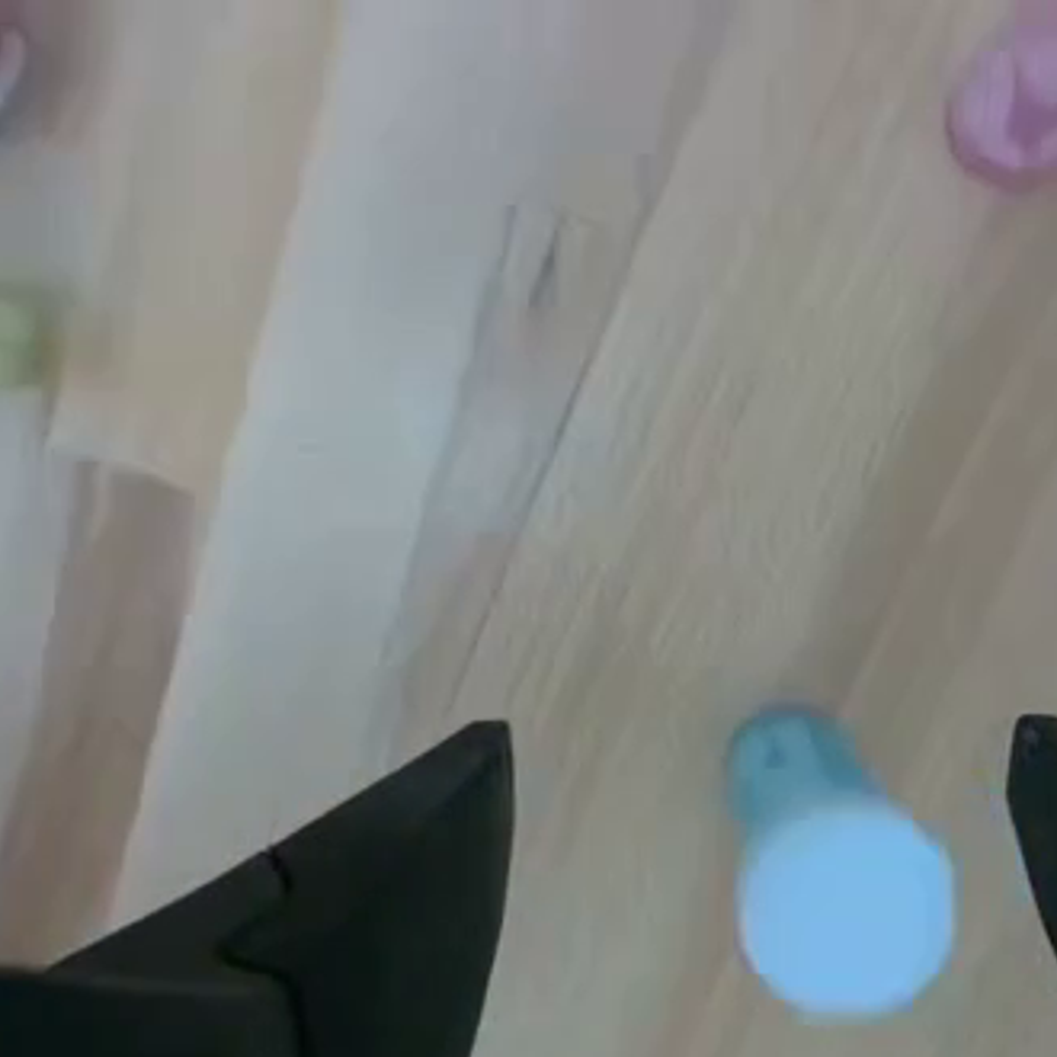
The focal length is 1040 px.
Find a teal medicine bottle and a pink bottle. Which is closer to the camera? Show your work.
Teal medicine bottle: pixel (834, 892), depth ≈ 12.6 cm
Pink bottle: pixel (1042, 94), depth ≈ 16.7 cm
Depths: 12.6 < 16.7
Closer to the camera: teal medicine bottle
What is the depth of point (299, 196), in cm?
21.8
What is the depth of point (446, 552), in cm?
22.6
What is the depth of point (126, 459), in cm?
22.4
